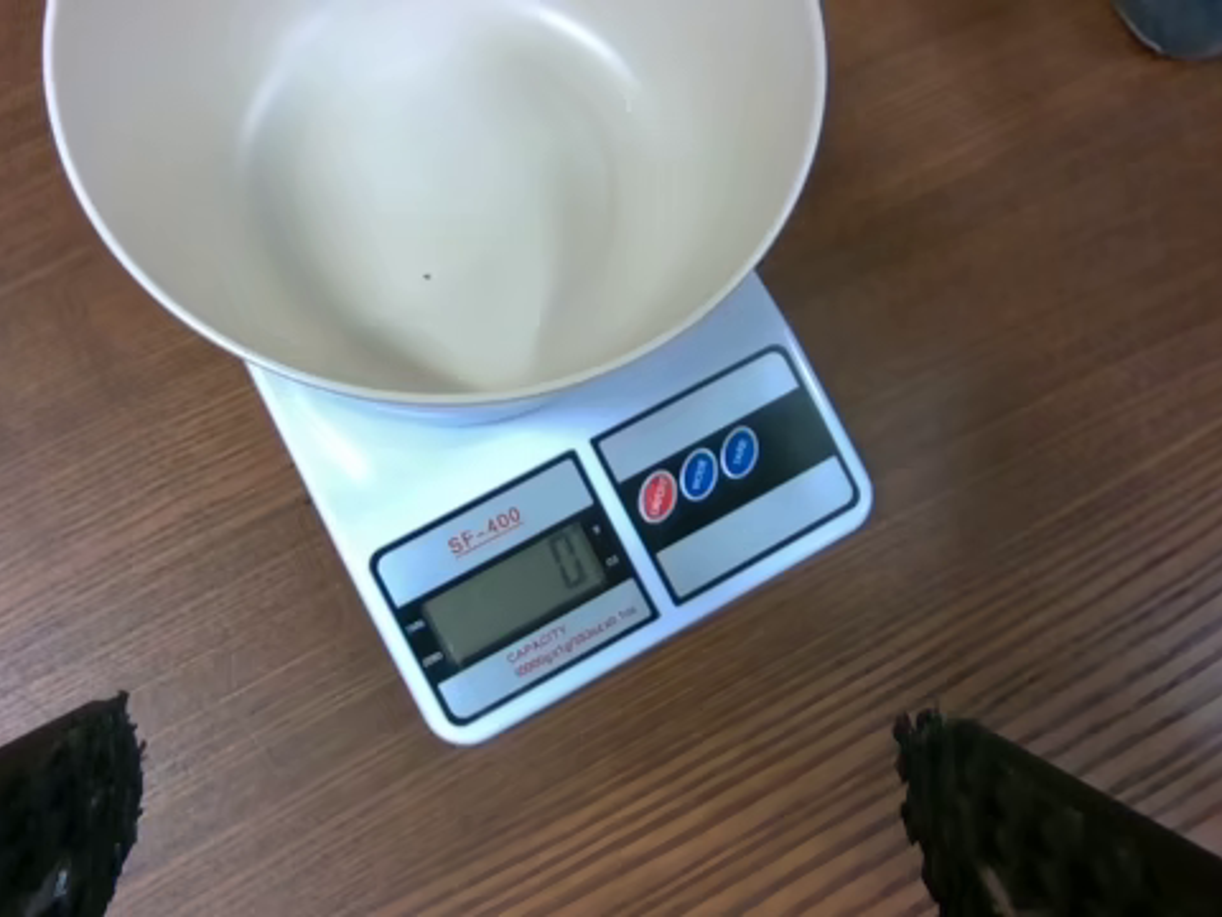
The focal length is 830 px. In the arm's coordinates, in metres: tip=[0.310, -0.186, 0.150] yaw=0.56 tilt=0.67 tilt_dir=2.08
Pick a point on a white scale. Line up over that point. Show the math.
White scale: at (548, 533)
Spot straight below the gripper: (518, 683)
Error right in the picture: about 0.008 m
Error up in the picture: about 0.043 m
Picture right, in the arm's axes = (cos(yaw), sin(yaw)) = (cos(0.56), sin(0.56)) = (0.847, 0.531)
Picture up, in the arm's axes = (-sin(yaw), cos(yaw)) = (-0.531, 0.847)
Move = error right * picture right + error up * picture up = 0.008 * (0.847, 0.531) + 0.043 * (-0.531, 0.847) = (-0.016, 0.041) m
Target = tip + move = (0.310, -0.186) + (-0.016, 0.041) = (0.294, -0.145) m
Distance to move = sqrt((-0.016)^2 + 0.041^2) = 0.044 m
Lined up before moving (within 0.02 m)? 0.044 >= 0.02, so no
